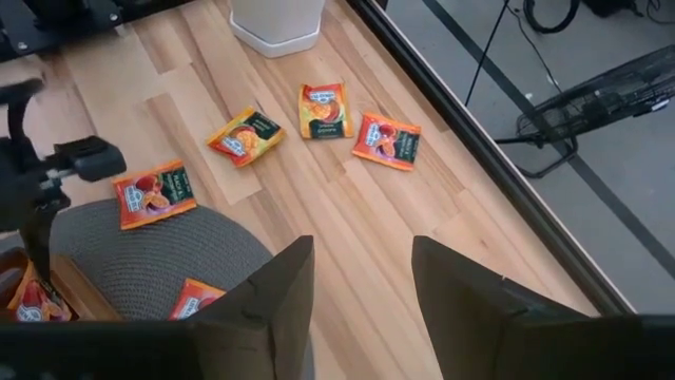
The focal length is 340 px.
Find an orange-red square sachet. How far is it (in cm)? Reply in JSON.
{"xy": [387, 141], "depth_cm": 42.8}
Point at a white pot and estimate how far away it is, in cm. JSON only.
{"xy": [275, 24], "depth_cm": 41.8}
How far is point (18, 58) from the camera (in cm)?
42.4
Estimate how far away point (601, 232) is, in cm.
135.0
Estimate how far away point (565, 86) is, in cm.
159.1
